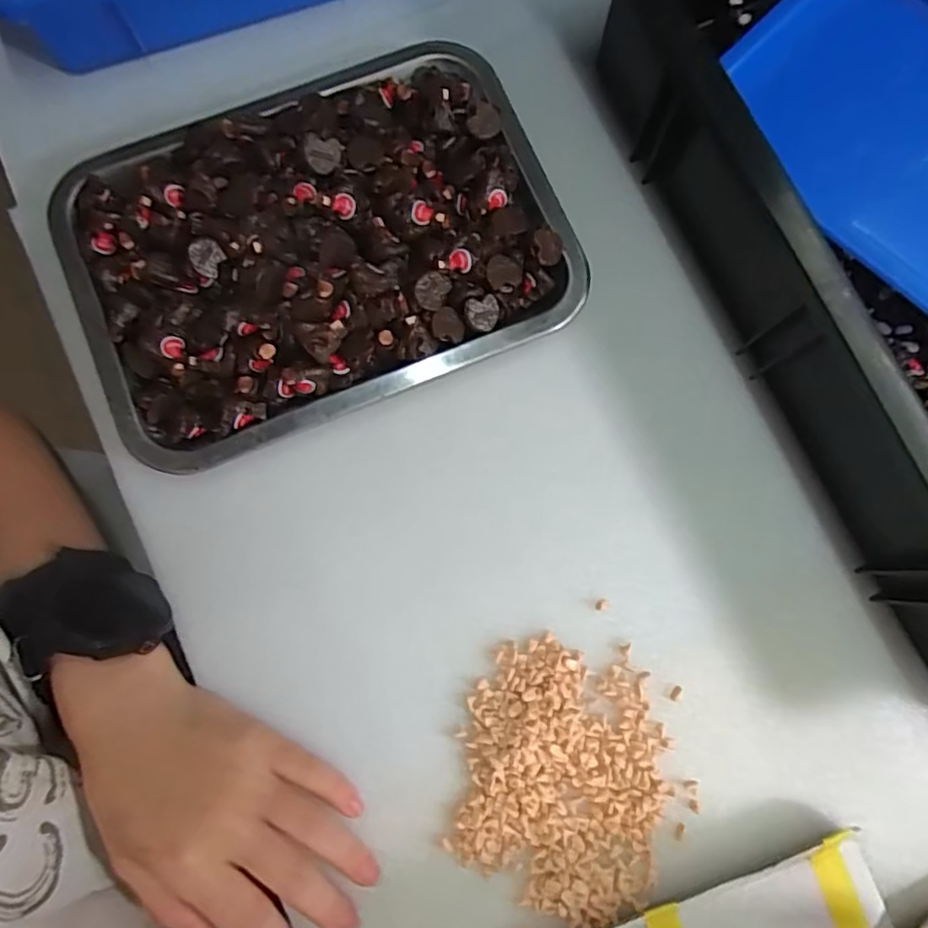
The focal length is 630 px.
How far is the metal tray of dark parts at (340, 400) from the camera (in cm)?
33.3
